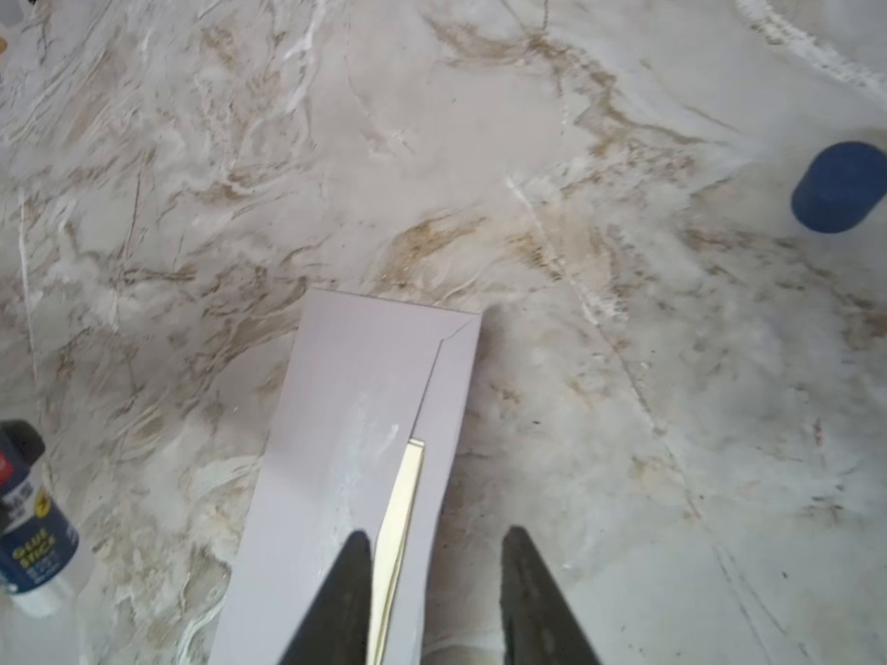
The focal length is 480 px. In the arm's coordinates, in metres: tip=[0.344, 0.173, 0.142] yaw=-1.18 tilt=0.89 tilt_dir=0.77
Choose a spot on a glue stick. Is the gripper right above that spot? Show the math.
Glue stick: pixel (36, 547)
Spot straight below the gripper: (554, 506)
Gap right in the image ≈ -0.161 m
Gap up in the image ≈ -0.009 m
Image right, in the arm's axes = (cos(yaw), sin(yaw)) = (cos(-1.18), sin(-1.18)) = (0.381, -0.925)
Image up, in the arm's axes = (-sin(yaw), cos(yaw)) = (0.925, 0.381)
Move = gap right × image right + gap up × image up = -0.161 × (0.381, -0.925) + (-0.009) × (0.925, 0.381) = (-0.070, 0.145) m
Goal = tip + move = (0.344, 0.173) + (-0.070, 0.145) = (0.274, 0.318) m
Length of the move = √((-0.070)² + 0.145²) = 0.161 m
Lined up (within 0.02 m)? 0.161 ≥ 0.02, so no
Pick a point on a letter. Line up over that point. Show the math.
Letter: pixel (403, 494)
Spot straight below the gripper: (554, 506)
Gap right in the image ≈ -0.072 m
Gap up in the image ≈ 0.004 m
Image right, in the arm's axes = (cos(yaw), sin(yaw)) = (cos(-1.18), sin(-1.18)) = (0.381, -0.925)
Image up, in the arm's axes = (-sin(yaw), cos(yaw)) = (0.925, 0.381)
Move = gap right × image right + gap up × image up = -0.072 × (0.381, -0.925) + 0.004 × (0.925, 0.381) = (-0.024, 0.068) m
Goal = tip + move = (0.344, 0.173) + (-0.024, 0.068) = (0.320, 0.241) m
Length of the move = √((-0.024)² + 0.068²) = 0.072 m
Lined up before moving (within 0.02 m)? 0.072 ≥ 0.02, so no
